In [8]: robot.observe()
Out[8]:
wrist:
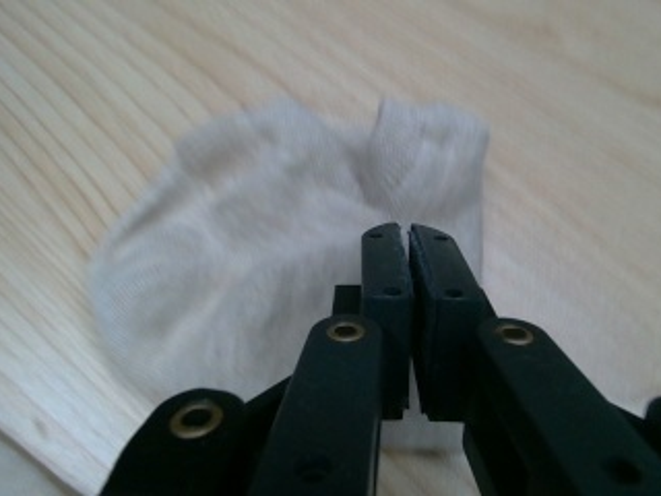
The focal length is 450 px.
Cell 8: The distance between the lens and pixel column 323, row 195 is 0.103 m.
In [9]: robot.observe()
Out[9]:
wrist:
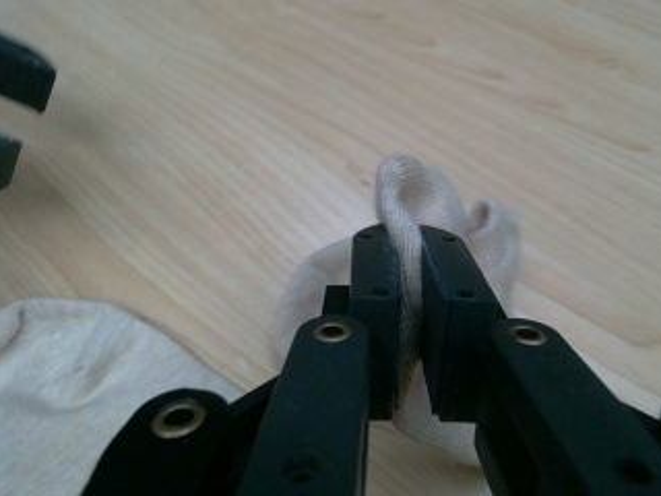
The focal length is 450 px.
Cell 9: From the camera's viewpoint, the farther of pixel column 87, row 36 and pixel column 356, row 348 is pixel column 87, row 36.
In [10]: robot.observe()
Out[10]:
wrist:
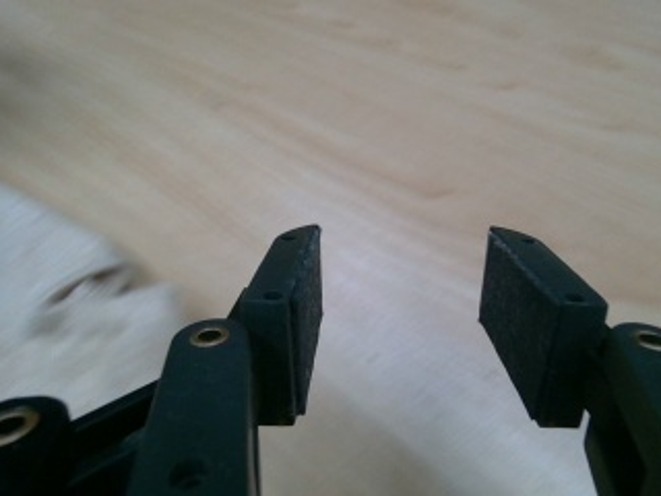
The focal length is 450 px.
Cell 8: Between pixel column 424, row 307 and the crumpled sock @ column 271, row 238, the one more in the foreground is pixel column 424, row 307.
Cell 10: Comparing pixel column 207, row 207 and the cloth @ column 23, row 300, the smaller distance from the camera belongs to the cloth @ column 23, row 300.
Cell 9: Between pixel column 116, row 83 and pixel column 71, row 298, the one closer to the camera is pixel column 71, row 298.
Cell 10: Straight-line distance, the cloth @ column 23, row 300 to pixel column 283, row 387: 0.144 m.
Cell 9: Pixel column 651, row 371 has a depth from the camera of 0.149 m.
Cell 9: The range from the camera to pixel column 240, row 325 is 0.166 m.
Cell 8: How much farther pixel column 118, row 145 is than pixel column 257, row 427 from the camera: 0.081 m.
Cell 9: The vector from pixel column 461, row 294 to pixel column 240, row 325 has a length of 0.109 m.
